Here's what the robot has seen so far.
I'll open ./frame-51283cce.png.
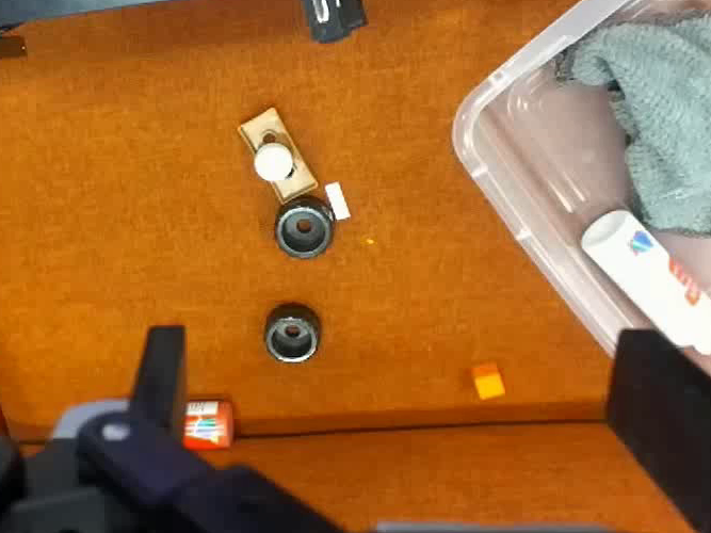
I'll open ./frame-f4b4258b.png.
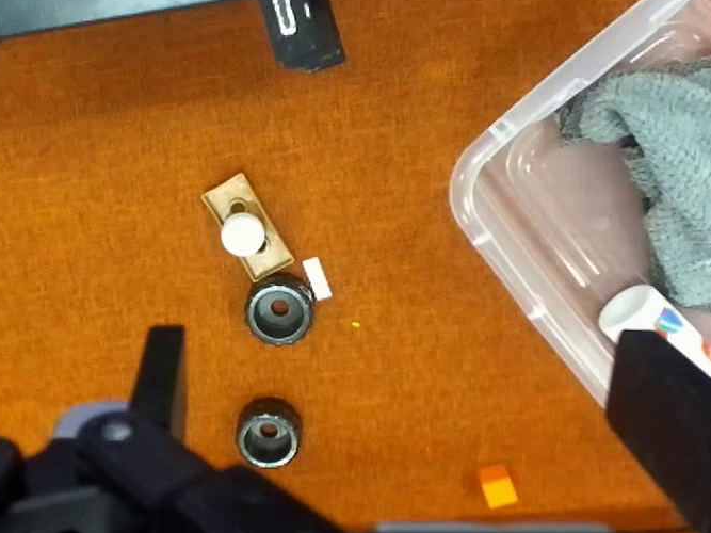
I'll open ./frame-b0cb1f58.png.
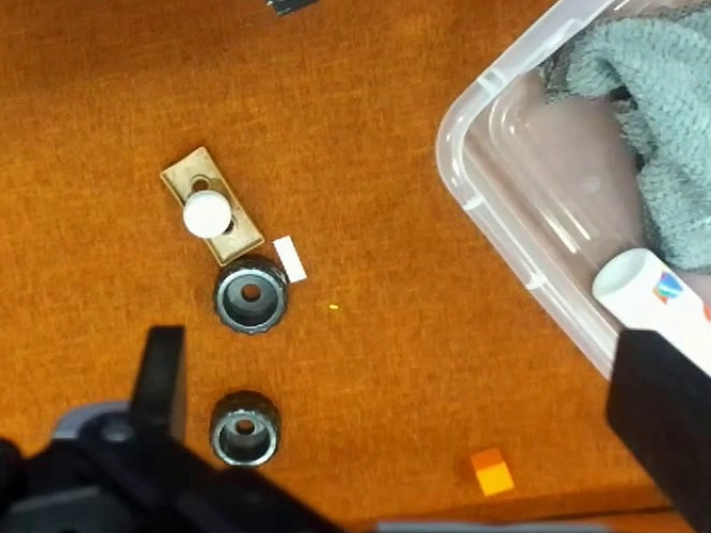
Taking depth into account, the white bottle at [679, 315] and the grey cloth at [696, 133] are 13.4 centimetres apart.
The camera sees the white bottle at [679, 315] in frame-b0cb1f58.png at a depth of 60.6 centimetres.
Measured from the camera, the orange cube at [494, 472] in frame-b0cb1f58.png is 68.8 centimetres away.
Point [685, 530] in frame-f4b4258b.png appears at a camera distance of 76.6 centimetres.
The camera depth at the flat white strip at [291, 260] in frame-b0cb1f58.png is 63.1 centimetres.
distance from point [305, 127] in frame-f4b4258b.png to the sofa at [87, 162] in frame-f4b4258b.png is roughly 19.0 centimetres
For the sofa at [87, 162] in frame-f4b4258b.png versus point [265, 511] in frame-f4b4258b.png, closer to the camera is point [265, 511] in frame-f4b4258b.png.
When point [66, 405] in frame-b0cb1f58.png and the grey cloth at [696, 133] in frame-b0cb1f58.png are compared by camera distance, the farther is point [66, 405] in frame-b0cb1f58.png.
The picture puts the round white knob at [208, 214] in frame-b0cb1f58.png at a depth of 59.0 centimetres.
